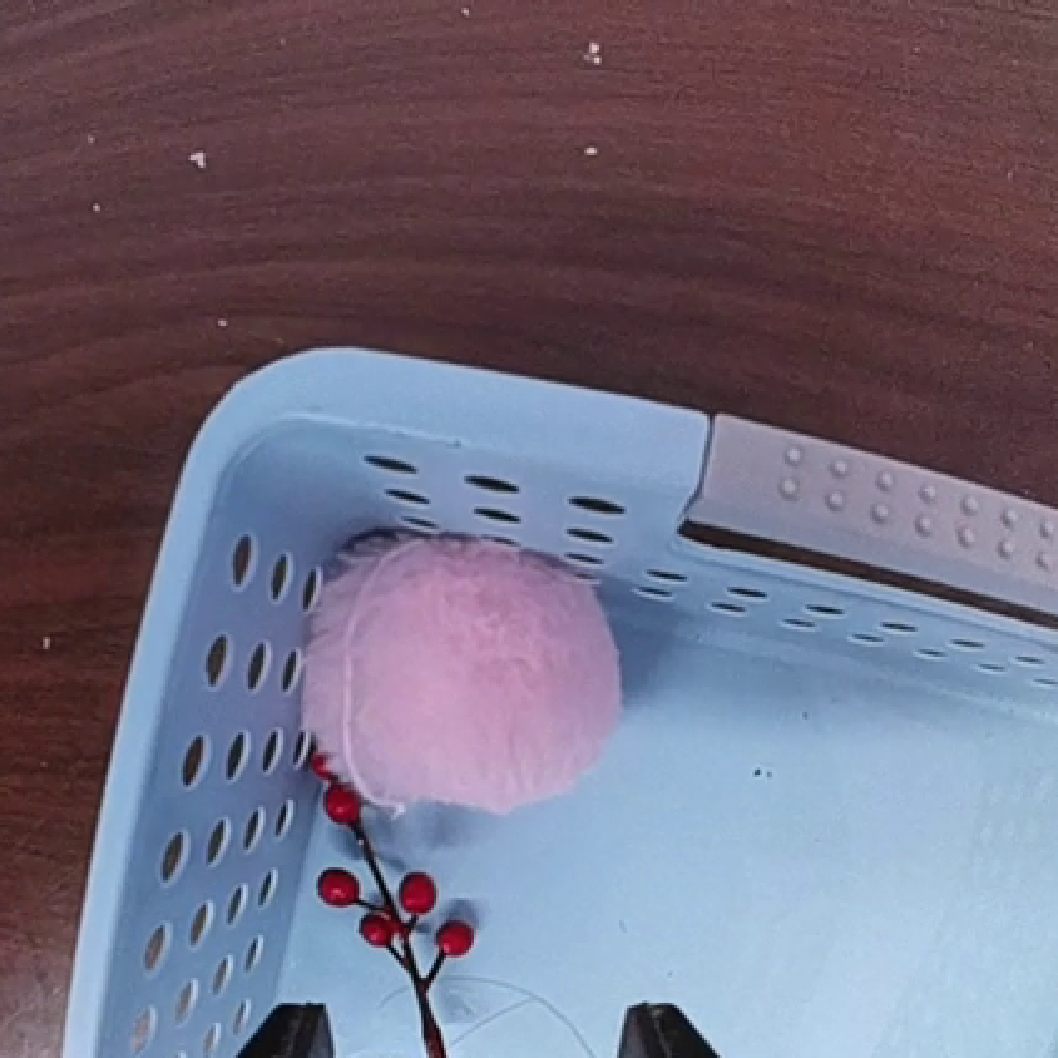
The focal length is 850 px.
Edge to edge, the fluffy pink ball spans 6 centimeters.
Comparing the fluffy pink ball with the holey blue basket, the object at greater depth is the holey blue basket.
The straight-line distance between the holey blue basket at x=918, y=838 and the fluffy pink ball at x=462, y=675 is 11 centimeters.
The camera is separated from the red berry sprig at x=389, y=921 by 17 centimeters.
